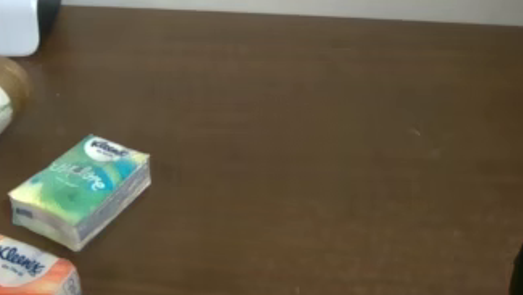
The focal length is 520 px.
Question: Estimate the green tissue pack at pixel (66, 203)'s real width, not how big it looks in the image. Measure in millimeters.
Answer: Roughly 52 mm.

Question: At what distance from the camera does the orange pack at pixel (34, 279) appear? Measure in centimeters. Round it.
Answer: Roughly 26 cm.

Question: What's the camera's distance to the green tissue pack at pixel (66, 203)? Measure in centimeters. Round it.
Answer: Roughly 30 cm.

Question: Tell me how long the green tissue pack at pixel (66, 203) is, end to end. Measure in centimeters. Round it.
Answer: Roughly 7 cm.

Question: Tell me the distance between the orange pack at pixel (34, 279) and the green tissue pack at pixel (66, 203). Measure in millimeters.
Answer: Roughly 50 mm.

